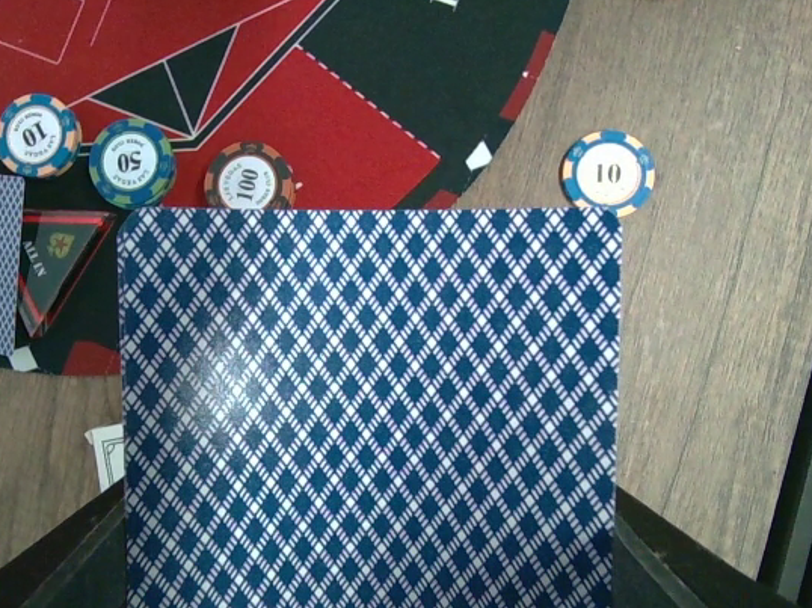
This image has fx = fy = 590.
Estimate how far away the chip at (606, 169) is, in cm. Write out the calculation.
Physical size ~ 4.0 cm
Opposite edges: (565, 159), (654, 182)
Size in pixels = sqrt((654 - 565)**2 + (182 - 159)**2) = 92 px
Distance from the camera = focal length * physical size / size in pixels = 590 * 4.0 / 92 = 25.7 cm
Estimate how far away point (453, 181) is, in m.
0.270
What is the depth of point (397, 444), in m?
0.072
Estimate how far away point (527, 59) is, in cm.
27.0
